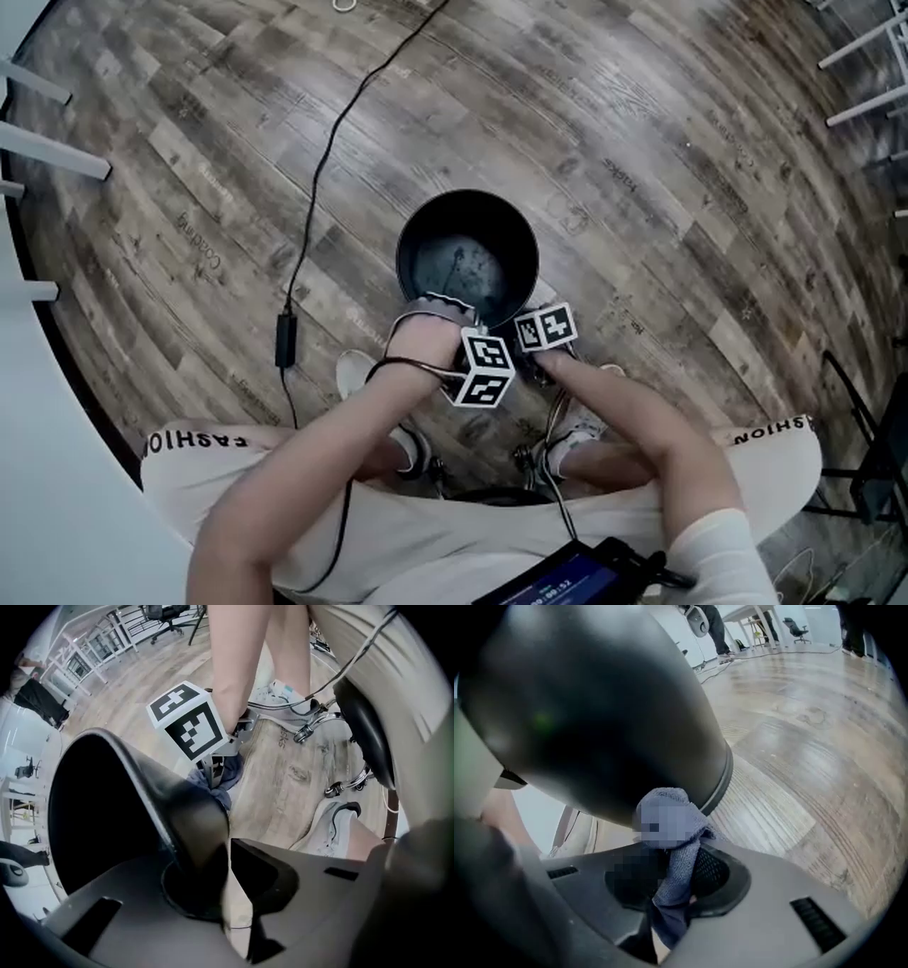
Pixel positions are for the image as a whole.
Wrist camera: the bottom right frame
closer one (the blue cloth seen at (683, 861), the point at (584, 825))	the blue cloth seen at (683, 861)
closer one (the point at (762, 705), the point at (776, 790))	the point at (776, 790)
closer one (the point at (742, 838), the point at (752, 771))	the point at (742, 838)
